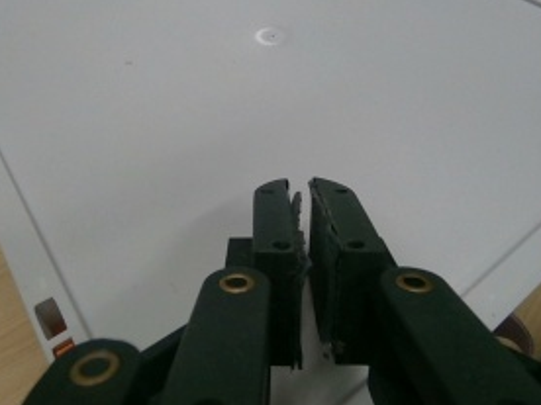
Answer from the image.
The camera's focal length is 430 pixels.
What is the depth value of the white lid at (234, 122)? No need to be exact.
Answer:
Maybe 14 centimetres.
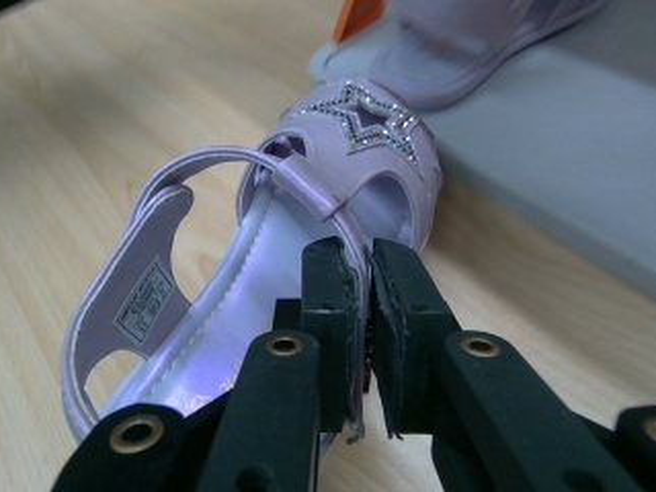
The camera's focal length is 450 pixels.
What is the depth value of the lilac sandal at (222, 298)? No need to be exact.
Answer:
Maybe 16 centimetres.
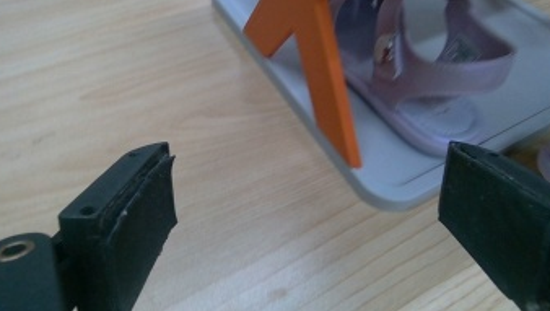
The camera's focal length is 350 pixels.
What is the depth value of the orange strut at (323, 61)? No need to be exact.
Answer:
Maybe 18 centimetres.
